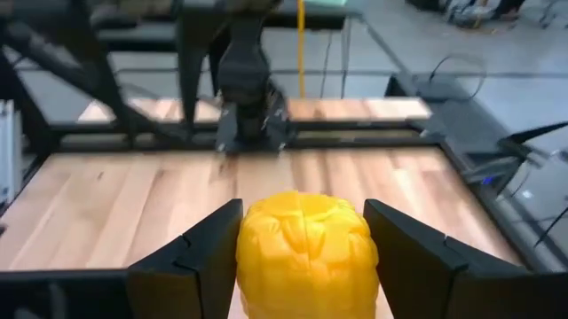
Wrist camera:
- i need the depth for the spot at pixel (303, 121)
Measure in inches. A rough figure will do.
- approx. 23 in
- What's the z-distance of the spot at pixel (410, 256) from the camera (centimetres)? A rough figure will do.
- approx. 8 cm
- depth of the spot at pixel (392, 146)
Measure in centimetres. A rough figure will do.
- approx. 56 cm
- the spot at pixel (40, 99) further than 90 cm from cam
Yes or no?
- no
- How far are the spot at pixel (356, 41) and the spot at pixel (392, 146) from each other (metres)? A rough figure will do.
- approx. 3.29 m
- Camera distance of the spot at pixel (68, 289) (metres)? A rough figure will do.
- approx. 0.03 m
